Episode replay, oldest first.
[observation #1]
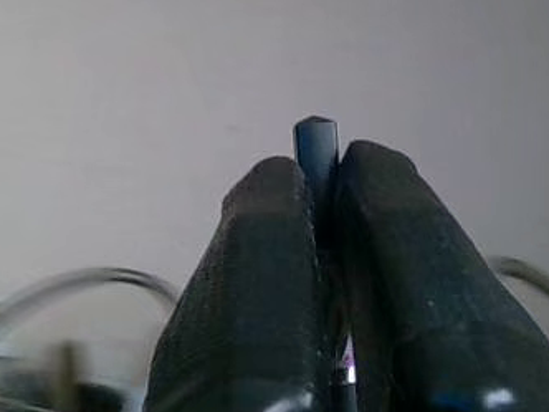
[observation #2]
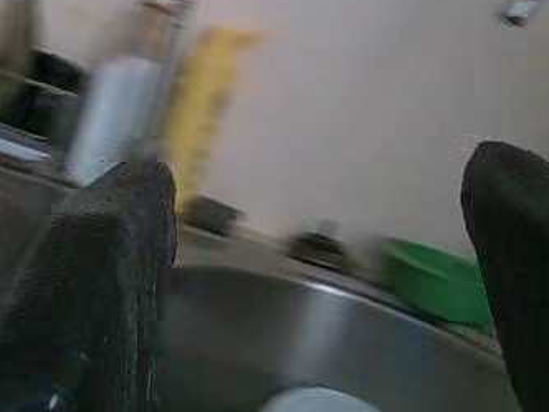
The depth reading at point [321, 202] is 72.9 cm.
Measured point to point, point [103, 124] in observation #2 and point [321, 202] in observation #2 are 25.0 cm apart.
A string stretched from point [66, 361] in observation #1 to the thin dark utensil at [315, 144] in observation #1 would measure 72.0 cm.
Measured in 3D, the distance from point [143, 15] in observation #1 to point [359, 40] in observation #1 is 29.1 cm.
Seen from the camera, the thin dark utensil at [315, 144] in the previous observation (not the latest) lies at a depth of 9.6 cm.
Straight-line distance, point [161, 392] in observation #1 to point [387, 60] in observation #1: 82.6 cm.
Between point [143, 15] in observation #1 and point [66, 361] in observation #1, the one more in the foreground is point [66, 361] in observation #1.
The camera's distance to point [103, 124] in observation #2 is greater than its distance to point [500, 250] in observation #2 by 52.3 cm.
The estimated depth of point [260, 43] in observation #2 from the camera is 67.5 cm.
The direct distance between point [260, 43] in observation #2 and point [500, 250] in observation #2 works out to 61.3 cm.
